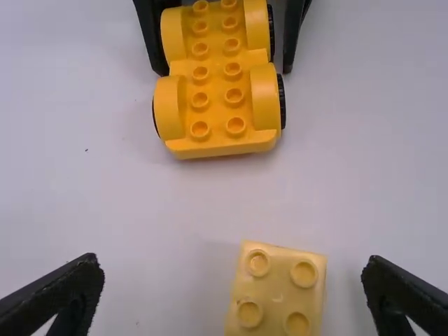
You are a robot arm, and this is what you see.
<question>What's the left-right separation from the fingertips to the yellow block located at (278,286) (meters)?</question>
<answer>0.017 m to the right</answer>
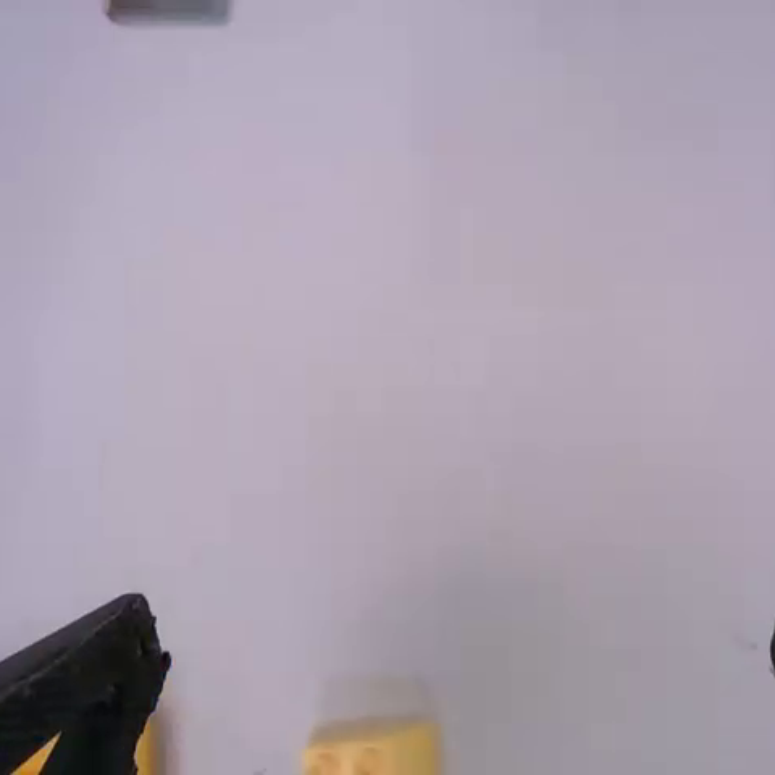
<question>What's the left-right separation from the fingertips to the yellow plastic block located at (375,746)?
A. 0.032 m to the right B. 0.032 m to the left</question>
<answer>B</answer>
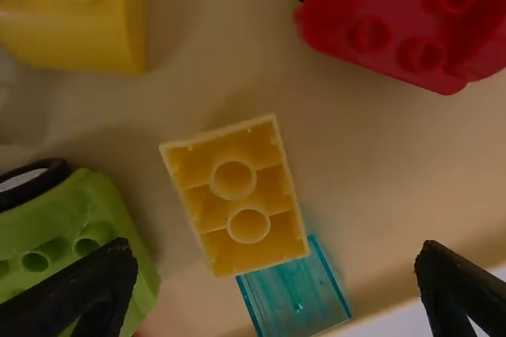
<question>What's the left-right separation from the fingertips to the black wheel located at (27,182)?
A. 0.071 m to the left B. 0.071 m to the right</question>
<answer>A</answer>
